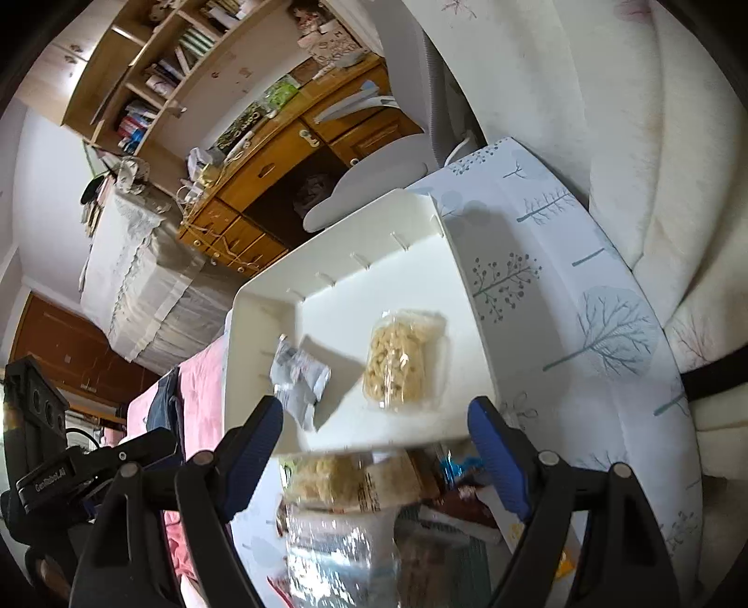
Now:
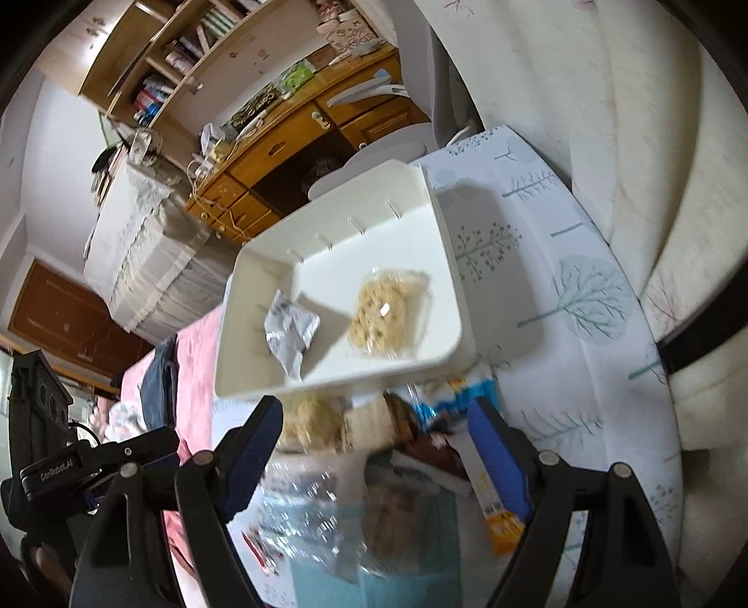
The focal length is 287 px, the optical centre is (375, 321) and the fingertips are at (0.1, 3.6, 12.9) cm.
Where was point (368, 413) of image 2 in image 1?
[390, 467]
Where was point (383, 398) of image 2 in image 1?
[406, 453]
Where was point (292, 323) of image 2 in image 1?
[301, 375]
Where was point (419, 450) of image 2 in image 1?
[447, 504]
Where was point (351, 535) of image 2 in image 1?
[384, 592]
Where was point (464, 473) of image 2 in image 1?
[494, 522]
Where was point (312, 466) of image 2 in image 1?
[337, 524]
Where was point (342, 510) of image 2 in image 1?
[373, 568]
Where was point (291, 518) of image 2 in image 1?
[320, 575]
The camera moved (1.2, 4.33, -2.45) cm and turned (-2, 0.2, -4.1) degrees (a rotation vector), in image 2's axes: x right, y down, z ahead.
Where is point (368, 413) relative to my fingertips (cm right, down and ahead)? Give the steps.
Same point in image 1: (390, 467)
Lens distortion: too large to triangulate
Estimated depth ≈ 29.1 cm
Right of the camera ≈ -0.7 cm
Down from the camera ≈ 9.6 cm
Offset = (right, down, depth) − fingertips = (-0.7, 9.6, 29.1) − (0.1, 3.6, 12.9) = (-0.8, 6.0, 16.2) cm
If I closed now, would that point be between the fingertips? no
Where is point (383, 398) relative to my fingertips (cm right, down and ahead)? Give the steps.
Same point in image 1: (406, 453)
Lens distortion: too large to triangulate
Estimated depth ≈ 28.9 cm
Right of the camera ≈ 0.9 cm
Down from the camera ≈ 7.9 cm
Offset = (right, down, depth) − fingertips = (0.9, 7.9, 28.9) − (0.1, 3.6, 12.9) = (0.8, 4.3, 16.0) cm
If I closed now, would that point be between the fingertips? no
